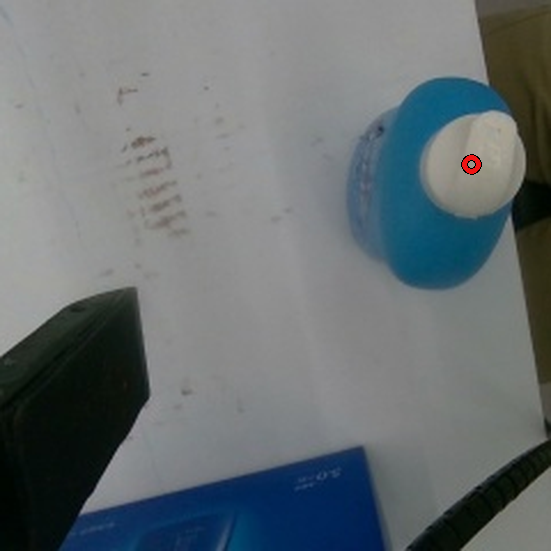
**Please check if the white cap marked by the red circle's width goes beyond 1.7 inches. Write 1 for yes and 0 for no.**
0

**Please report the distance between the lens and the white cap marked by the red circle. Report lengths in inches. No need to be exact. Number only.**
6

